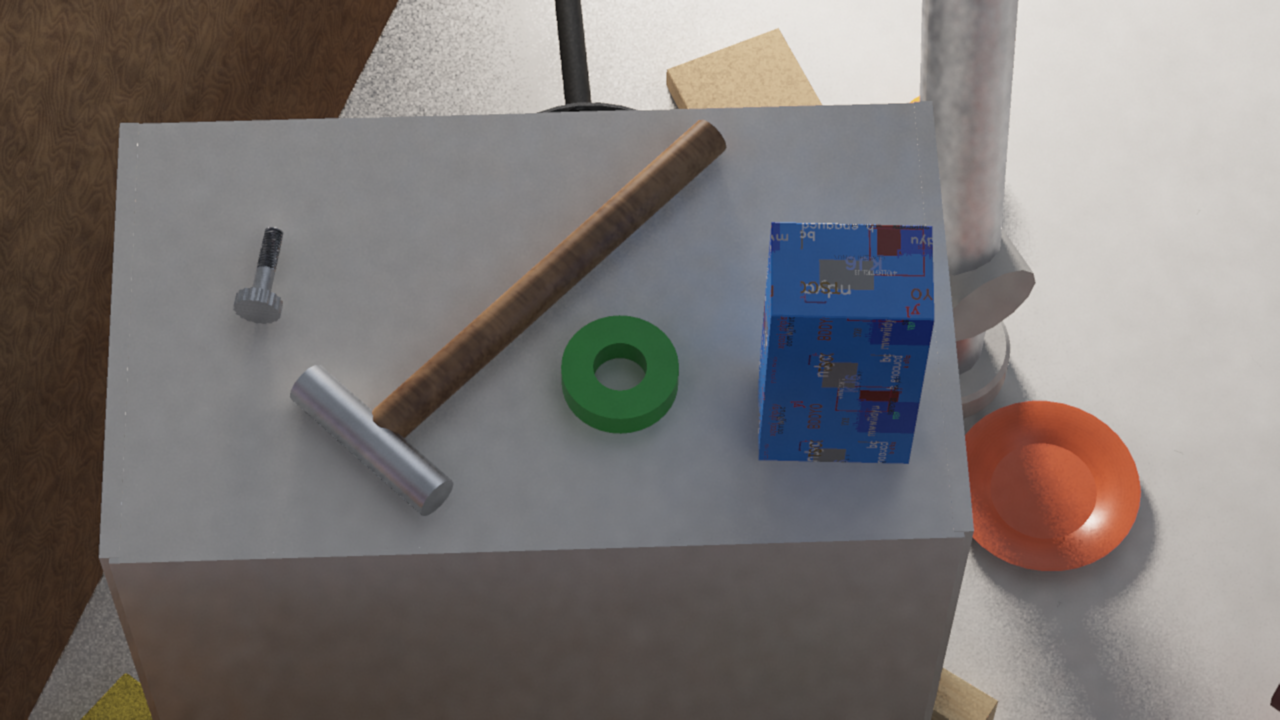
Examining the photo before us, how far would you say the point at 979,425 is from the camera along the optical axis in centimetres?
254.2

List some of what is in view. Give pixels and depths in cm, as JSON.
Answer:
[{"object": "plate", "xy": [1049, 485], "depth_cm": 252.9}]

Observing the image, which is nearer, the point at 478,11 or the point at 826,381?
the point at 826,381

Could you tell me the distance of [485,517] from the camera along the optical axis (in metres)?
1.867

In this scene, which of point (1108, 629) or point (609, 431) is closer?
point (609, 431)

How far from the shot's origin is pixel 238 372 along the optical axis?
6.273 feet

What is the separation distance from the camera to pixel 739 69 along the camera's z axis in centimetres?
269.0

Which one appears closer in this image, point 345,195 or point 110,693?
point 345,195

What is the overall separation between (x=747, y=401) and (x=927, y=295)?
0.198 metres

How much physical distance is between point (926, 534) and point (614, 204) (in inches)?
10.96

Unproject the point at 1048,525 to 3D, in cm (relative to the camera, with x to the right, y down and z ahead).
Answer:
(32.0, 13.0, 251.2)

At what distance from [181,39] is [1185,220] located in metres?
0.836

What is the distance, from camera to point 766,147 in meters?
1.991

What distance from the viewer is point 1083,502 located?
2.522 meters

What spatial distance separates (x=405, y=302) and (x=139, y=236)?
17.0cm

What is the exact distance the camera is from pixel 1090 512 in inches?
99.12

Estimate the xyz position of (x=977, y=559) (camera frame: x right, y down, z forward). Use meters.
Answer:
(0.264, 0.156, 2.502)

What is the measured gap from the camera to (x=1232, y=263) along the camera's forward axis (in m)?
2.632
